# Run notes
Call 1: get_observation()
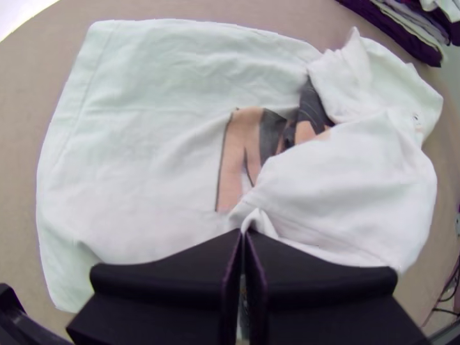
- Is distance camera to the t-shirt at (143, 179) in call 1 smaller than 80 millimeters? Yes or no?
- no
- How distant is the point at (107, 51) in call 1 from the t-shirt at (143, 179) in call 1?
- Estimated: 118 millimeters.
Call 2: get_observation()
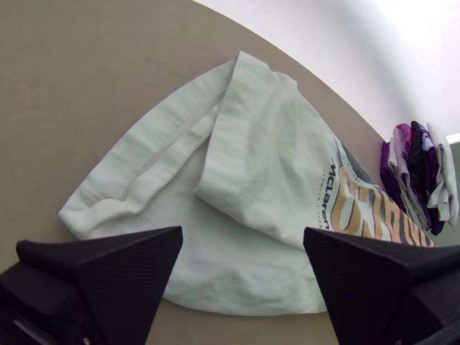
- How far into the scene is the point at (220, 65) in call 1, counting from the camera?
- About 177 millimeters.
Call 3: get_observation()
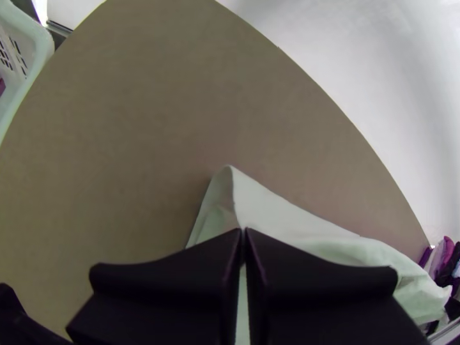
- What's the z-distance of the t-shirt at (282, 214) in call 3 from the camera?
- Roughly 216 millimeters from the viewpoint.
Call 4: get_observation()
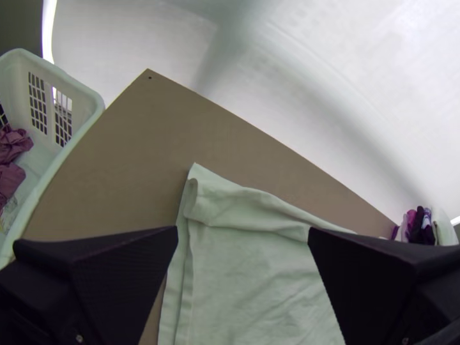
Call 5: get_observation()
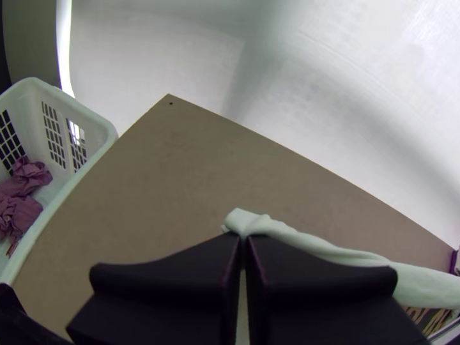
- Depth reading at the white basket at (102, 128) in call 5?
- Close to 330 millimeters.
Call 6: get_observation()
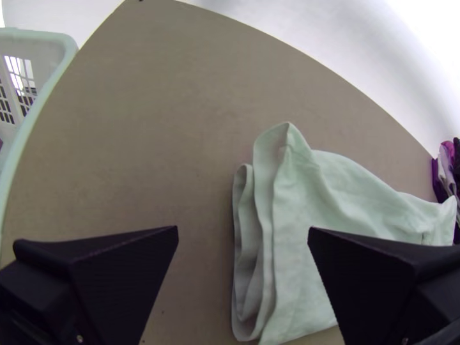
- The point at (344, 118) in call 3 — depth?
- The point at (344, 118) in call 3 sits about 262 millimeters away.
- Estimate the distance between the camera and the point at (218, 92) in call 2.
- I'd estimate 209 millimeters.
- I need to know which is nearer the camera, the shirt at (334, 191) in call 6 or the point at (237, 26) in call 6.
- Going with the shirt at (334, 191) in call 6.
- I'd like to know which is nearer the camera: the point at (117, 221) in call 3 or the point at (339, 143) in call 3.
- The closer one is the point at (117, 221) in call 3.
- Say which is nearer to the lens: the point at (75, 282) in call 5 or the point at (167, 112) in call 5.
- the point at (75, 282) in call 5
